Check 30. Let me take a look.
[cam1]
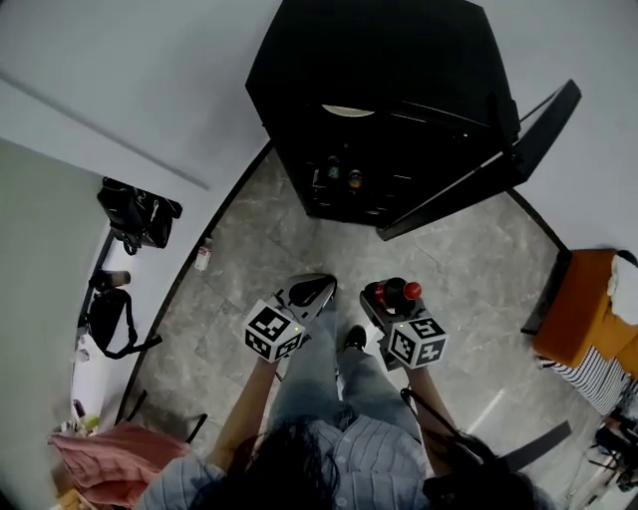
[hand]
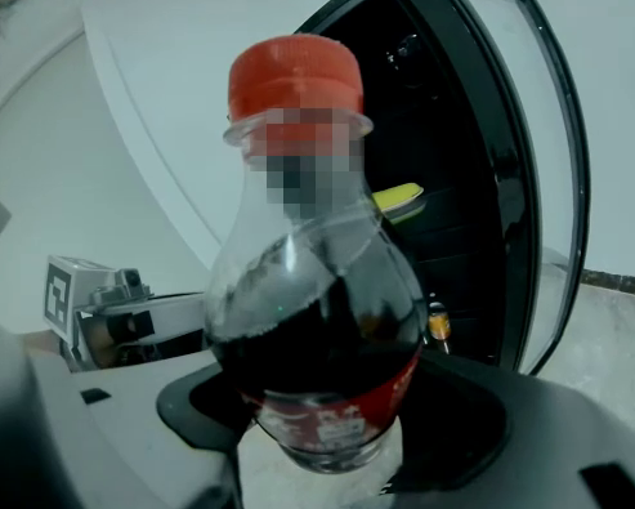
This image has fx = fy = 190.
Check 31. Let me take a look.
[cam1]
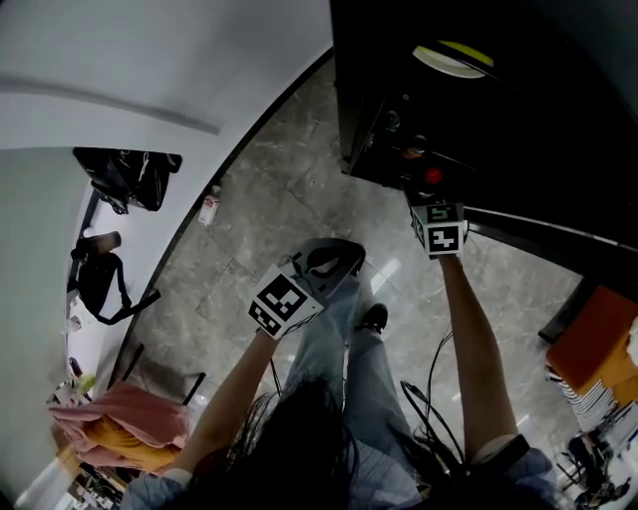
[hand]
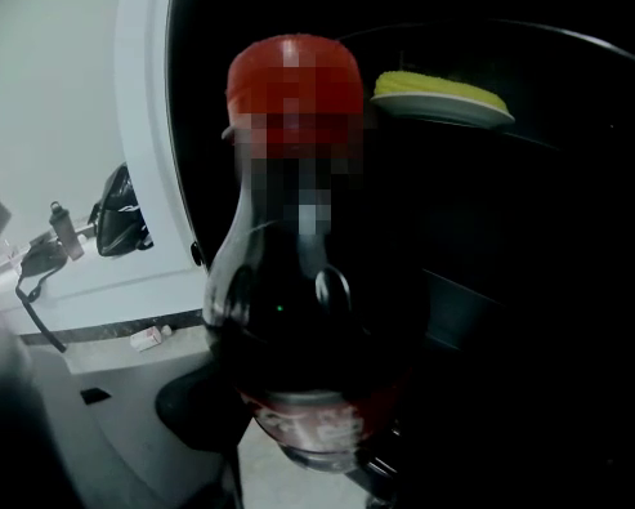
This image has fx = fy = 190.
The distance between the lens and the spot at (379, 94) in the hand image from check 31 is 0.18 m.
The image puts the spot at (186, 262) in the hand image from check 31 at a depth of 0.61 m.
